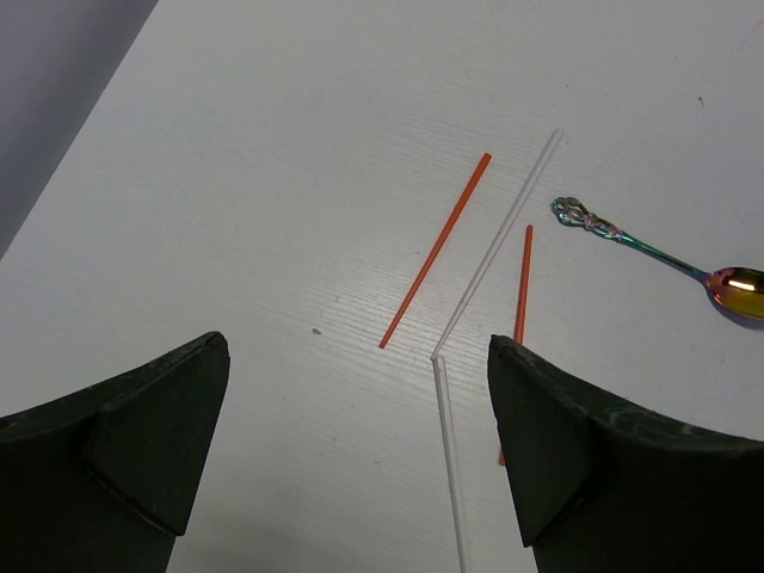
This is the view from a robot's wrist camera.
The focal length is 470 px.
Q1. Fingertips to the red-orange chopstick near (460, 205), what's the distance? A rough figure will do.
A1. 0.26 m

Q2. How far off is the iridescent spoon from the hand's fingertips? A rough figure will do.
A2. 0.35 m

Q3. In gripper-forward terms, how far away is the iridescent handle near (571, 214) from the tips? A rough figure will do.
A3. 0.22 m

